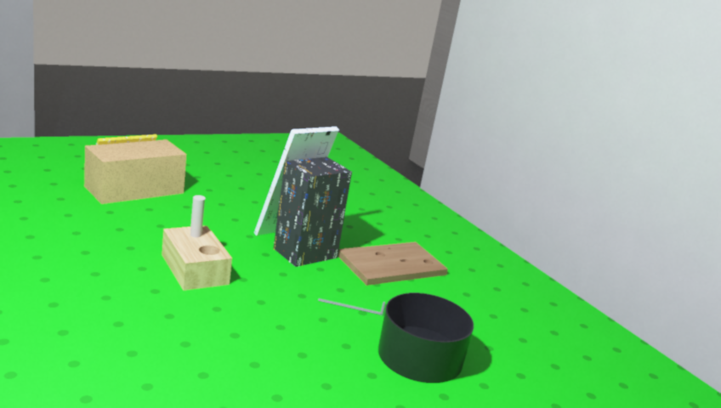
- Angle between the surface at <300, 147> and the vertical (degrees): 18
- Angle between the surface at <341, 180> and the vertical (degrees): 0
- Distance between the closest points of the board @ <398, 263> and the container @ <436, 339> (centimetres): 11.1
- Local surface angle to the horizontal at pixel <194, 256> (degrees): 1
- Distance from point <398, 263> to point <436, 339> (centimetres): 18.4
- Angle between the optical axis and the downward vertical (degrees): 68
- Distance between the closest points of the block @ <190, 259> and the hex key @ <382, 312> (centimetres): 11.5
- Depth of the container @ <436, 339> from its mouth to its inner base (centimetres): 4.7
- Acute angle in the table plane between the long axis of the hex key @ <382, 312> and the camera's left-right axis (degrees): 8
